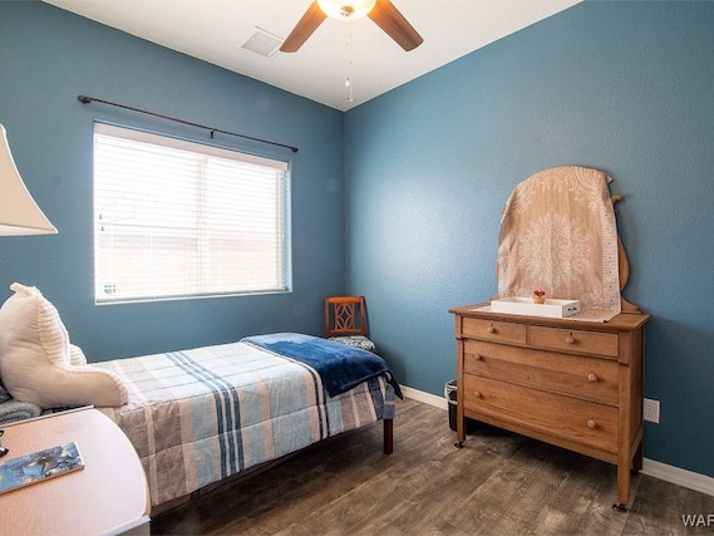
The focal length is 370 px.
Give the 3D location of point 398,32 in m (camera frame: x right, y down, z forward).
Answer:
(0.20, -1.17, 1.86)

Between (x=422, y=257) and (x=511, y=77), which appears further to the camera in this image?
(x=422, y=257)

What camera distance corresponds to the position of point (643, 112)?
217 centimetres

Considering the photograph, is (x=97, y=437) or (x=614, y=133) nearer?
(x=97, y=437)

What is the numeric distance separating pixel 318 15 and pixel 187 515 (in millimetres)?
2468

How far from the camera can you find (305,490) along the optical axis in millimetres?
1976

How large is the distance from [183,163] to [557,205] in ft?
9.00

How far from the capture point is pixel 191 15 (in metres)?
2.43

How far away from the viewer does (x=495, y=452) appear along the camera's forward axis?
2.38 meters

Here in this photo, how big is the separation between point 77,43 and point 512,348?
132 inches

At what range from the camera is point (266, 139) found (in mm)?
3334

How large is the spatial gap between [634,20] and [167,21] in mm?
2899

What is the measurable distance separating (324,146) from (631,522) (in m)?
3.54

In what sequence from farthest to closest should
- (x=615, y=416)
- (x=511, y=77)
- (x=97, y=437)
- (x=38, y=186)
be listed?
(x=511, y=77) → (x=38, y=186) → (x=615, y=416) → (x=97, y=437)

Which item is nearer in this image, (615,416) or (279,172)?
(615,416)

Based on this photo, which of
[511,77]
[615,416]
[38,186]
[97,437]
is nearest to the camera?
[97,437]

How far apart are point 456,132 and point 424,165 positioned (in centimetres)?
36

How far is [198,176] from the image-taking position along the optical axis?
9.86ft

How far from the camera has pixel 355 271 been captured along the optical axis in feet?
12.7

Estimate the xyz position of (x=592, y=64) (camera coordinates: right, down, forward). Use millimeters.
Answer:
(1452, -1253, 2327)

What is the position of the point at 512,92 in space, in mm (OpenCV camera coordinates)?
(1111, -1257, 2690)

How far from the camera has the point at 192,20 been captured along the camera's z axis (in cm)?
248

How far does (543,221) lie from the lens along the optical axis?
8.24 ft
